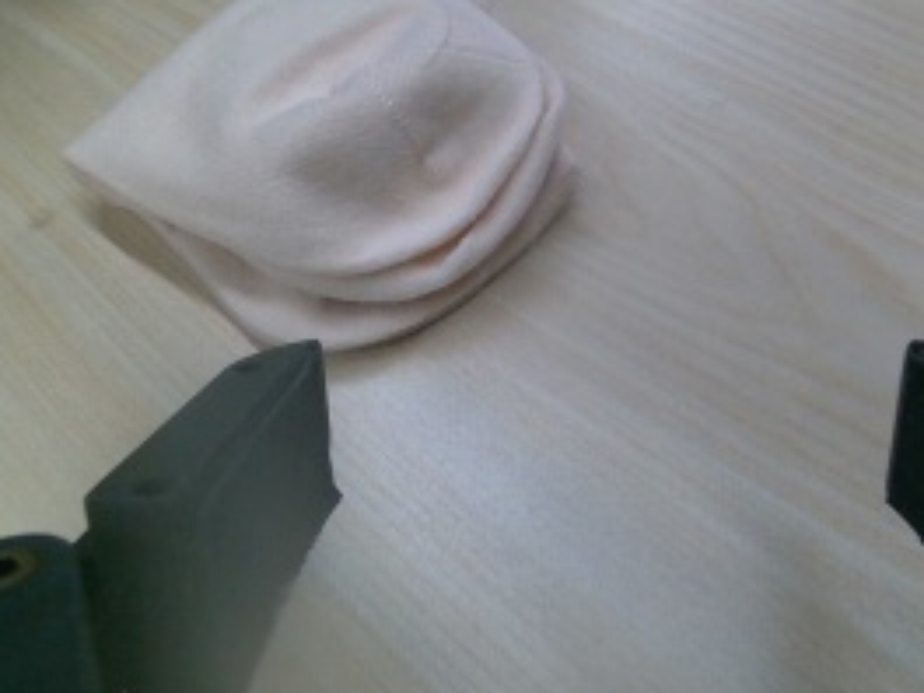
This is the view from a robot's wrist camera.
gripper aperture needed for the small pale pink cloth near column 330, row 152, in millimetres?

80 millimetres.

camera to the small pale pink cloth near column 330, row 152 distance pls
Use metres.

0.136 metres.

